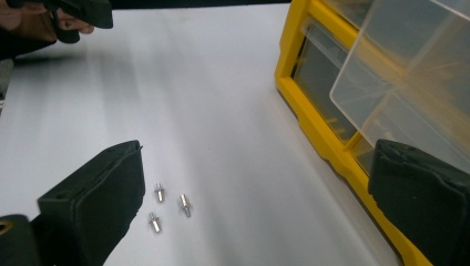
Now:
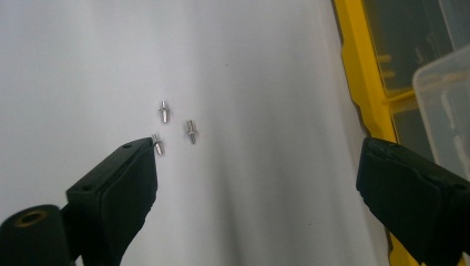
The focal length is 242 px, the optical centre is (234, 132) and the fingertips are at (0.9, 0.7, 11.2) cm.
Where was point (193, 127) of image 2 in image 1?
[187, 200]
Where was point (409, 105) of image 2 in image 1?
[363, 144]
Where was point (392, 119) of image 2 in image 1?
[356, 160]
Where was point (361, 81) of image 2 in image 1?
[321, 140]
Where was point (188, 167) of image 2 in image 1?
[186, 241]
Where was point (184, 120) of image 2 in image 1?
[178, 196]
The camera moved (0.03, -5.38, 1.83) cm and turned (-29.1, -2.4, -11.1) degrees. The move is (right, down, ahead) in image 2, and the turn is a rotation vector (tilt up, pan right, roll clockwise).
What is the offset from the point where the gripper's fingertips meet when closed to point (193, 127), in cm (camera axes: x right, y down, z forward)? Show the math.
Match in image 1: (187, 200)
Lens distortion: small
With the camera's turn undone = (187, 200) rotated by (29.1, 2.4, 11.1) degrees = (198, 66)
Disparity in y = 66 − 127 = -61 px
Pixels from centre = 66 − 132 = -66 px
Depth = (focal length × move down − pixels from centre × move ahead) / disparity = (242 × (-5.38) − (-66) × 1.83) / (-61) = (-1301.96 − (-120.78)) / (-61) = -1181.18 / (-61) = 19.4 cm
Right of the camera = (x − centre x) × depth / focal length = (193 − 234) × 19.4 / 242 = -3.3 cm
Down from the camera = (y − centre y) × depth / focal length = (127 − 132) × 19.4 / 242 = -0.4 cm
Offset = (right, down, depth) − fingertips = (-3.3, -0.4, 19.4) − (0.9, 0.7, 11.2) = (-4.2, -1.1, 8.2) cm
Between the fingers? no
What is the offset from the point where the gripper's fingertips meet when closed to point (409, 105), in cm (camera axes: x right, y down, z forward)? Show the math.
Match in image 1: (363, 144)
Lens distortion: small
With the camera's turn undone = (363, 144) rotated by (29.1, 2.4, 11.1) degrees = (396, 43)
Disparity in y = 43 − 105 = -62 px
Pixels from centre = 43 − 132 = -89 px
Depth = (focal length × move down − pixels from centre × move ahead) / disparity = (242 × (-5.38) − (-89) × 1.83) / (-62) = (-1301.96 − (-162.87)) / (-62) = -1139.09 / (-62) = 18.4 cm
Right of the camera ≈ 13.5 cm
Down from the camera ≈ -2.1 cm
Offset = (right, down, depth) − fingertips = (13.5, -2.1, 18.4) − (0.9, 0.7, 11.2) = (12.6, -2.8, 7.2) cm
Between the fingers? no
